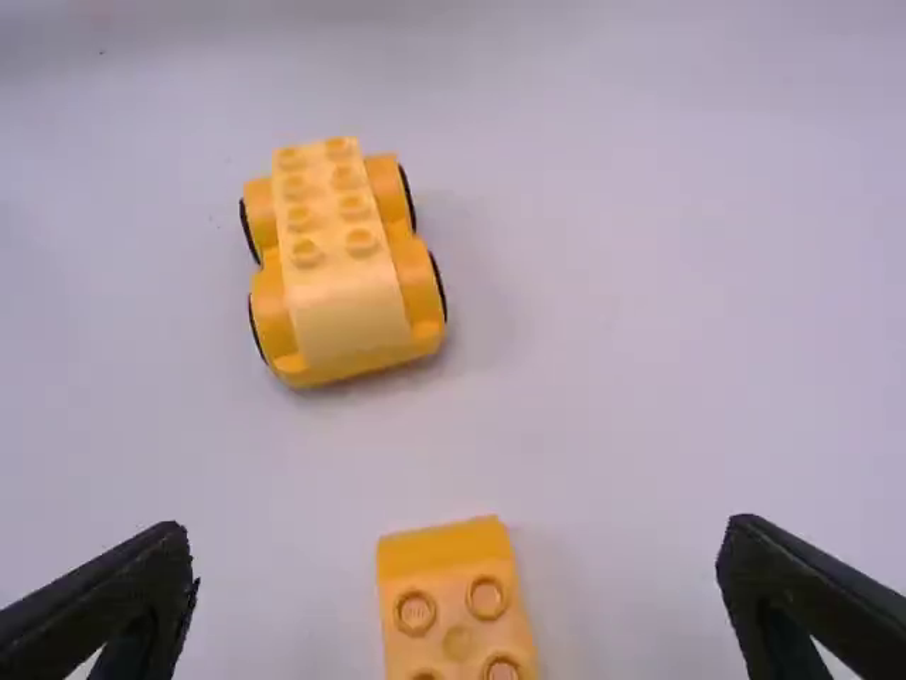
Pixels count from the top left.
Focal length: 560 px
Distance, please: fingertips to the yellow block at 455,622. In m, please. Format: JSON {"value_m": 0.038}
